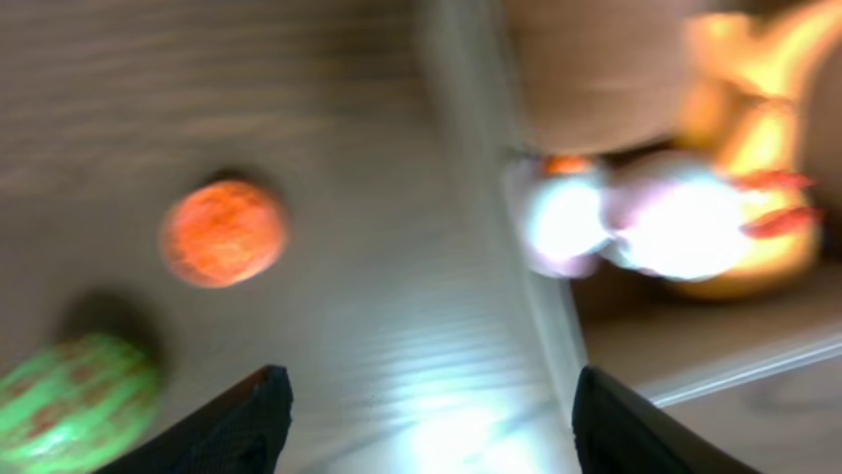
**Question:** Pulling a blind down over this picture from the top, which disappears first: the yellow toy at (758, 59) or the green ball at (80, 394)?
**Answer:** the yellow toy

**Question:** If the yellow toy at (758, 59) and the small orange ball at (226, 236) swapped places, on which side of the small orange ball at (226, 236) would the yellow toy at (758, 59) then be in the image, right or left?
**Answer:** left

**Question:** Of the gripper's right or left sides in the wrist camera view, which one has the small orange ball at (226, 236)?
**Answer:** left

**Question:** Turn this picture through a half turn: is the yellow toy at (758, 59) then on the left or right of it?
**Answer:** left

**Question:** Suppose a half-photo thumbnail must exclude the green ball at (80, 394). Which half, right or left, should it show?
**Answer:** right

